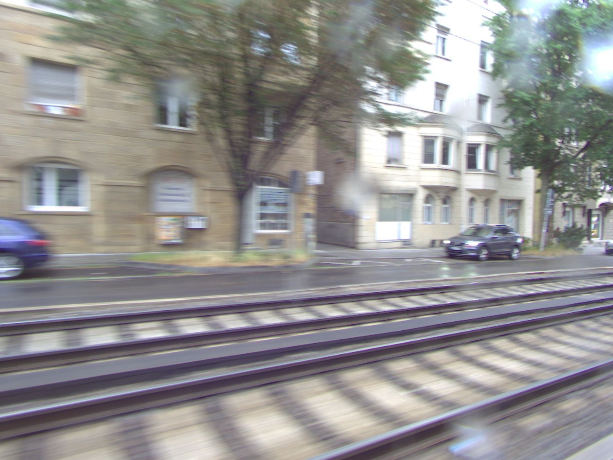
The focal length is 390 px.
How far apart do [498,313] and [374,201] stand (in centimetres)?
1430

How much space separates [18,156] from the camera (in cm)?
1238

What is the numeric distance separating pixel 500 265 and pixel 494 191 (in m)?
13.4

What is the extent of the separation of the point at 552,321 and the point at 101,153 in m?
14.2

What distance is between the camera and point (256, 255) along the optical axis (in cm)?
1286

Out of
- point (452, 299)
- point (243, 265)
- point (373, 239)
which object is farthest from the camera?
point (373, 239)

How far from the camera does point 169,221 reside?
591 inches

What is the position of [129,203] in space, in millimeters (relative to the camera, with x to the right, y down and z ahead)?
(-6707, -952, 14288)

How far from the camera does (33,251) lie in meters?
9.03

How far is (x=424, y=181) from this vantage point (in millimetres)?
22857

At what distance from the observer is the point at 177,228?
49.7ft

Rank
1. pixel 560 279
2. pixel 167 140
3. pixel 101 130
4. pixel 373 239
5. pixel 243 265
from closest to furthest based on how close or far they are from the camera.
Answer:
pixel 243 265 → pixel 560 279 → pixel 101 130 → pixel 167 140 → pixel 373 239

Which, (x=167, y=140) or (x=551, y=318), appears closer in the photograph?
(x=551, y=318)

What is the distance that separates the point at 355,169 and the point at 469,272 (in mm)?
9225

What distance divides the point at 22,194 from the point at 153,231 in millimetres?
4421

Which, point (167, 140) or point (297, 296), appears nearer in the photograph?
point (297, 296)

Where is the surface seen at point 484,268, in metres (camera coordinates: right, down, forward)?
(6.55, 1.35, 14.50)

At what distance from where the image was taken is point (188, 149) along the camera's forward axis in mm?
15425

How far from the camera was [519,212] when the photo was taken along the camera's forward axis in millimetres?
28786

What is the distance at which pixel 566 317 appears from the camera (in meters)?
7.03

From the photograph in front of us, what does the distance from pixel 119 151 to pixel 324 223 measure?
40.4 feet

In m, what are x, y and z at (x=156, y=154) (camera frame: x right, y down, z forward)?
(-5.86, -2.79, 14.76)

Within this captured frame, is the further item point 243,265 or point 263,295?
point 243,265
